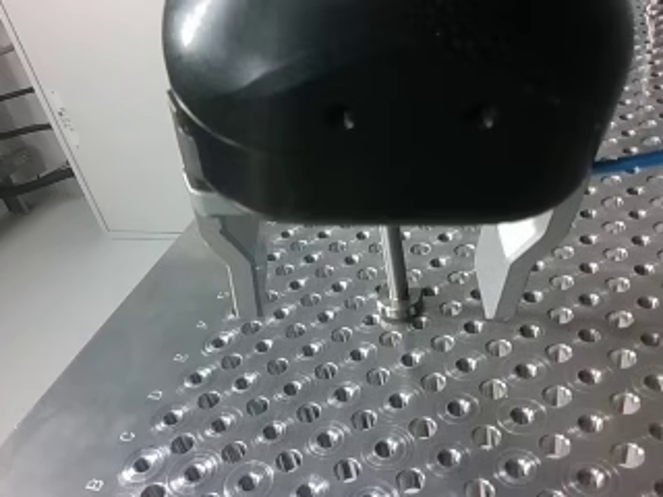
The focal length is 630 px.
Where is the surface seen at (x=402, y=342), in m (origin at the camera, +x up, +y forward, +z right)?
(-0.036, 0.240, 0.027)

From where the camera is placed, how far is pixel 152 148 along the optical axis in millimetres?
1566

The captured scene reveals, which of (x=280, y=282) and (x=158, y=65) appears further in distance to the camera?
(x=158, y=65)

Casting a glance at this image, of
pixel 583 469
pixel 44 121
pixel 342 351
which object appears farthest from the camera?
pixel 44 121

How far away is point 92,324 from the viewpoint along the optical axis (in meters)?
1.495

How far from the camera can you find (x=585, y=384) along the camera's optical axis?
0.209 metres

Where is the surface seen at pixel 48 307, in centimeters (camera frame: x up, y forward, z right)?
(-14.9, 158.1, -71.2)

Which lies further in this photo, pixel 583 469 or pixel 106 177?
pixel 106 177

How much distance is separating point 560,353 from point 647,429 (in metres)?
0.040

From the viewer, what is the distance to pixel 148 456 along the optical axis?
21.6cm

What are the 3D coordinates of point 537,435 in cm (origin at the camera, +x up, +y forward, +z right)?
(-5.8, 19.5, 6.4)

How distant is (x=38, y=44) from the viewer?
1451mm

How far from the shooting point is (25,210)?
2026mm

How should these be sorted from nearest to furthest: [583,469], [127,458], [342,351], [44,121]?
[583,469] → [127,458] → [342,351] → [44,121]

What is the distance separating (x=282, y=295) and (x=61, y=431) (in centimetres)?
10.3

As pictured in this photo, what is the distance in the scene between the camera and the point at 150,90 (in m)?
1.459

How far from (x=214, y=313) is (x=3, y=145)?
1.970m

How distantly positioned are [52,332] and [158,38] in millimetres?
728

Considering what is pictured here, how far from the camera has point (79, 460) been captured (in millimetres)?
220

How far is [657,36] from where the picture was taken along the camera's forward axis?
1.463ft

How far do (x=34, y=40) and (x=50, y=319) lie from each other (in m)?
0.656

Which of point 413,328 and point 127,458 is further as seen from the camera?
point 413,328

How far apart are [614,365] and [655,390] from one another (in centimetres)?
1.5
